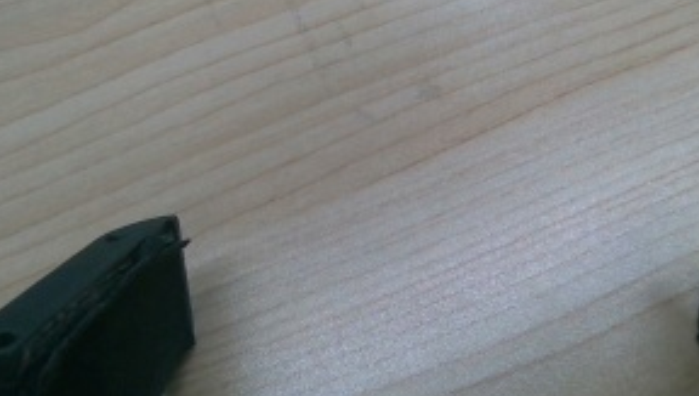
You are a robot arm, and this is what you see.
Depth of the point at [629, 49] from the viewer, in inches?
~4.8 inches.
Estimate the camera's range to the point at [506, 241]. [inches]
~4.0 inches.
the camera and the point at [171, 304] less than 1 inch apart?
No.
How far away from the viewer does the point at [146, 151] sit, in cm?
~12.0 centimetres.
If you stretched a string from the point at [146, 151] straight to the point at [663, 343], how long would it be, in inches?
~4.4 inches.
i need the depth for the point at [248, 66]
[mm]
~128 millimetres.
